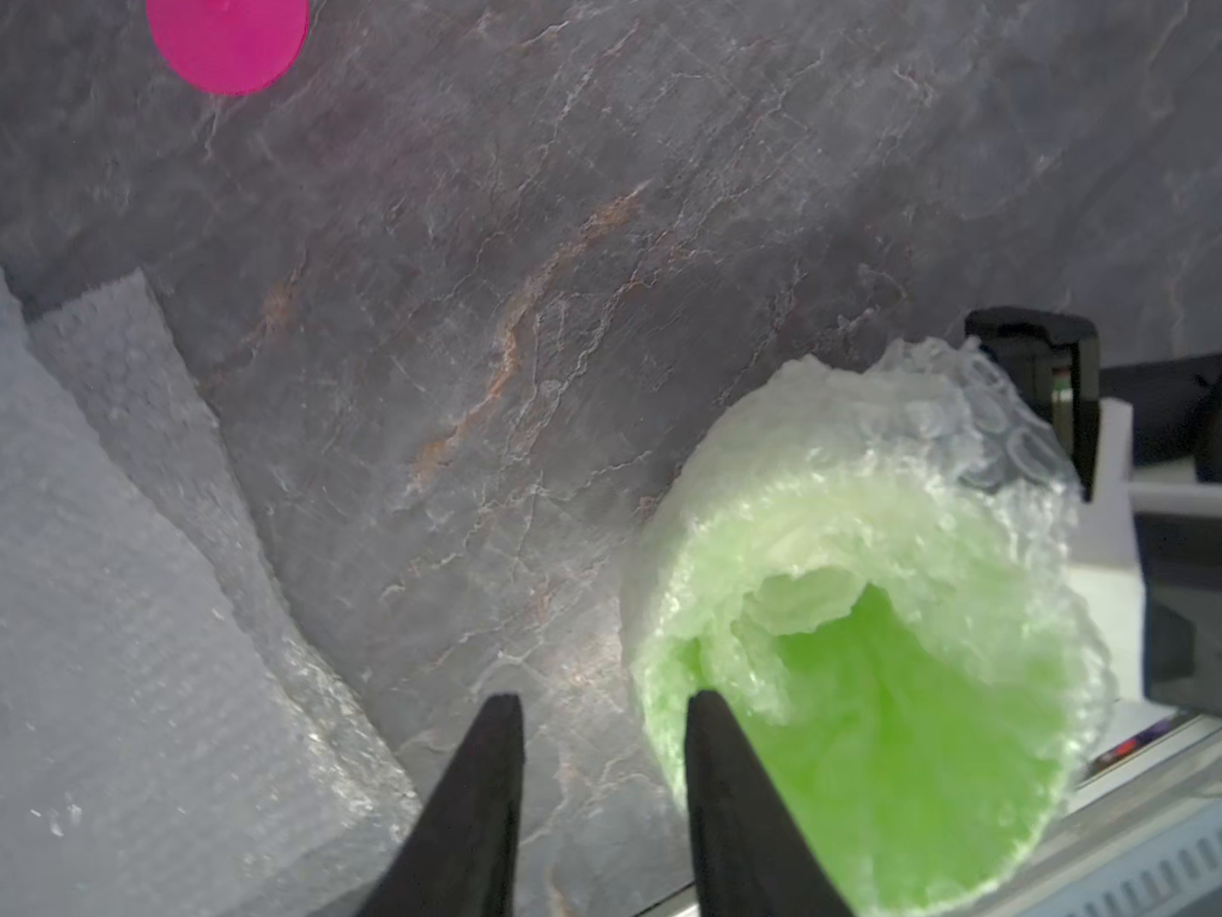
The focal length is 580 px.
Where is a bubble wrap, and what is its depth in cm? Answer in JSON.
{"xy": [822, 490], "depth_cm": 11.4}
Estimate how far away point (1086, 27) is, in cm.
27.2
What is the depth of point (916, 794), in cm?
12.4
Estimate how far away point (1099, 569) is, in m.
0.120
